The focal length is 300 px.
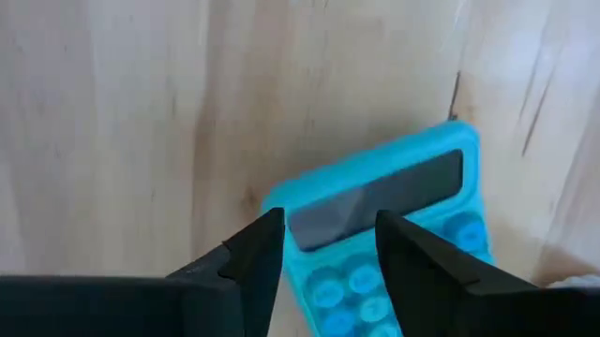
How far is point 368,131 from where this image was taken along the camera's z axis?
166 mm

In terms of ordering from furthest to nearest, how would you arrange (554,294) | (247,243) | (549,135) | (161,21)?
1. (549,135)
2. (161,21)
3. (247,243)
4. (554,294)

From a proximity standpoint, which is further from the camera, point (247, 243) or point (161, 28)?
point (161, 28)

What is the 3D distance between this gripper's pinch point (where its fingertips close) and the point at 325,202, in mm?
29

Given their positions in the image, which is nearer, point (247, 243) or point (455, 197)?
point (247, 243)

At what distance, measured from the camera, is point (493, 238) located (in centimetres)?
19.4

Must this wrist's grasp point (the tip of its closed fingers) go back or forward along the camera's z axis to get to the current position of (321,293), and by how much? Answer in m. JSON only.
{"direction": "forward", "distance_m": 0.034}

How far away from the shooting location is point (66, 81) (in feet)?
0.471

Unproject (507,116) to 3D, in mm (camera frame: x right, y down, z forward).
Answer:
(118, -32, 173)

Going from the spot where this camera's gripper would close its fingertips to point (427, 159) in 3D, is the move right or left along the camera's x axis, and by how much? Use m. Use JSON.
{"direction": "right", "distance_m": 0.047}

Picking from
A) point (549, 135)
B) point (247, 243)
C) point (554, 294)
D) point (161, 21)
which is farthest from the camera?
point (549, 135)

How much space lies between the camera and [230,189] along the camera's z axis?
0.546ft

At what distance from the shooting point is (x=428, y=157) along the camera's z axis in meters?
0.139

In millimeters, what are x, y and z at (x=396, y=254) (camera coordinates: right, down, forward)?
(26, 23, 85)

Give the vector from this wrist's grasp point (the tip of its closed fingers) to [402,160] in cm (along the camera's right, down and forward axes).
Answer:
(3.5, -2.4, 2.8)

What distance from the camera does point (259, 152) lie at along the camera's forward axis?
163 millimetres

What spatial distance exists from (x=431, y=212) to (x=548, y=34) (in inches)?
4.72

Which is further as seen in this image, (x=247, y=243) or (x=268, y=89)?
(x=268, y=89)

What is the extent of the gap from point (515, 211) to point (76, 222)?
258 millimetres

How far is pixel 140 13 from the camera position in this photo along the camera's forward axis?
140 millimetres

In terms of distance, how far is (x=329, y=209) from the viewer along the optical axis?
0.138 metres

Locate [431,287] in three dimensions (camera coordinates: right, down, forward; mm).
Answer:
(28, 25, 66)

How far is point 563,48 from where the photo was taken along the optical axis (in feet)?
0.545

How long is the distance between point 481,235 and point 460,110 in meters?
0.069

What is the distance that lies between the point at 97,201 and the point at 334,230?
0.414 feet

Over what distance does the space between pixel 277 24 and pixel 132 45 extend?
0.229 feet

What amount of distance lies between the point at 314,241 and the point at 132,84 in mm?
116
